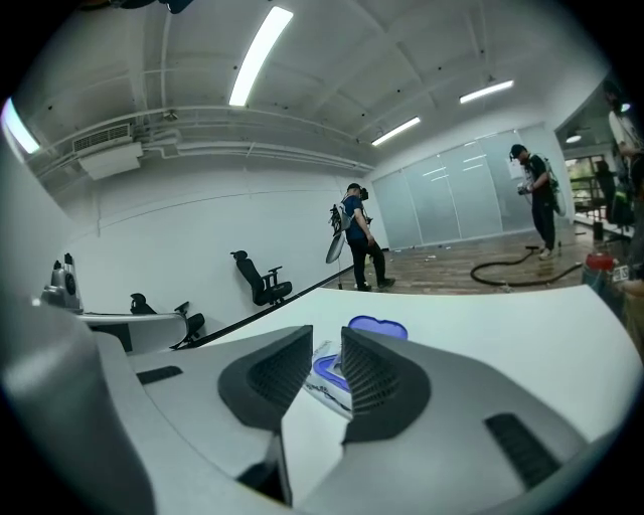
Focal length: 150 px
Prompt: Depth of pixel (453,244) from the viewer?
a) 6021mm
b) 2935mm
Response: b)

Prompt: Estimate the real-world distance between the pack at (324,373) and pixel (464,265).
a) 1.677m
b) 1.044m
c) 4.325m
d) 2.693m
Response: d)

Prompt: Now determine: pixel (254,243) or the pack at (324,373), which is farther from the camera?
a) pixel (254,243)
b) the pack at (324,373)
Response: a)

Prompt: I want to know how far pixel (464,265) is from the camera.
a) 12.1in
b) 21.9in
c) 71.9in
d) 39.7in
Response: c)

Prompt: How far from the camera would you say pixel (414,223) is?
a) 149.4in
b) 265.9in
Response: a)

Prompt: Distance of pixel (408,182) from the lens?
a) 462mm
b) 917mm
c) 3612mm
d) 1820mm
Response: c)

